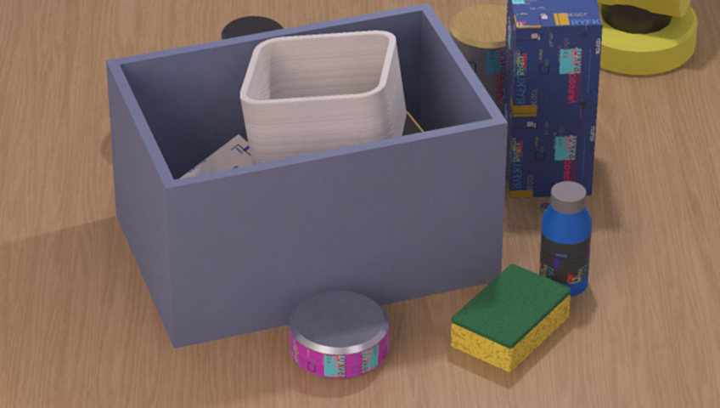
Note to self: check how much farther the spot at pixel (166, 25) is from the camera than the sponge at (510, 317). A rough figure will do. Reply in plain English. The depth gap between the sponge at (510, 317) and the farther spot at pixel (166, 25) is 0.4 m.
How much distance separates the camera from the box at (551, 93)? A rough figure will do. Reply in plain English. From the viewpoint of this photo, the box at (551, 93) is 2.4 m away.
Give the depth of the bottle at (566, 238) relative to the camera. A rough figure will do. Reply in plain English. From the viewpoint of this photo, the bottle at (566, 238) is 2.3 m away.
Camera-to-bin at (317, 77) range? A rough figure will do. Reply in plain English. The estimated depth of the bin at (317, 77) from the camera is 2.4 m.
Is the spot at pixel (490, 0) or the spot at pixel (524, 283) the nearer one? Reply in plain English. Of the spot at pixel (524, 283) and the spot at pixel (490, 0), the one nearer the lens is the spot at pixel (524, 283).
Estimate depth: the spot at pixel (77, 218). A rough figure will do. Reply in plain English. Seen from the camera, the spot at pixel (77, 218) lies at a depth of 2.5 m.
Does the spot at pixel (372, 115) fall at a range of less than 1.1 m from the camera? no
